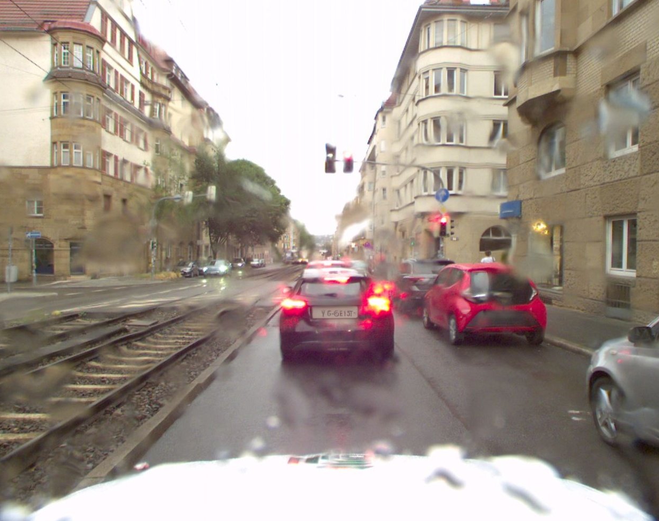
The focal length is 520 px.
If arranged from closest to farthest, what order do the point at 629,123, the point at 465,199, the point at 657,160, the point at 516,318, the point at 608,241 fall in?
the point at 516,318 < the point at 657,160 < the point at 629,123 < the point at 608,241 < the point at 465,199

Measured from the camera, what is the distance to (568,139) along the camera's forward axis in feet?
47.5

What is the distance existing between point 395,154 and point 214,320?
1477 inches

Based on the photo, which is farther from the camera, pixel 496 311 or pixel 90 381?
pixel 496 311

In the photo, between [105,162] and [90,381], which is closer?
[90,381]

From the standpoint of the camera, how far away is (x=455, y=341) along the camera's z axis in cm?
934

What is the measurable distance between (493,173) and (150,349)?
2963 centimetres

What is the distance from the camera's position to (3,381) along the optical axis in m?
6.88

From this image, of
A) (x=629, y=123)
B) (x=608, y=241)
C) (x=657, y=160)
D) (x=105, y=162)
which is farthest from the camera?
(x=105, y=162)

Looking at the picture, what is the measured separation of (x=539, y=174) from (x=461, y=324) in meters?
9.60

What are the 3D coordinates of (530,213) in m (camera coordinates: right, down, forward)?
(6.64, -1.55, 17.16)

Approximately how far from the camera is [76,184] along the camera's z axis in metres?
33.9

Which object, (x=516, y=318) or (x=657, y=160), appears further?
(x=657, y=160)

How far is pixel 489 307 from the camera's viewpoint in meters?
9.08

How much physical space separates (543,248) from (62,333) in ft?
47.3

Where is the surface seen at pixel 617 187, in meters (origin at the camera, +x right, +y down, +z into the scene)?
(6.69, -1.69, 12.10)

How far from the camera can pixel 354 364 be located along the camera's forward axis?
7.60 m

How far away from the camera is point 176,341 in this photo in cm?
1047

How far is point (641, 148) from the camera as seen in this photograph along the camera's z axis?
36.7 ft

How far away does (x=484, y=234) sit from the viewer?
39225 millimetres

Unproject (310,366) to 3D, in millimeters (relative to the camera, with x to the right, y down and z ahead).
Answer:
(-280, 1545, 7635)

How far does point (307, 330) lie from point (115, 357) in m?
3.46

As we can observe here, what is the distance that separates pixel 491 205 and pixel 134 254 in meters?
28.9
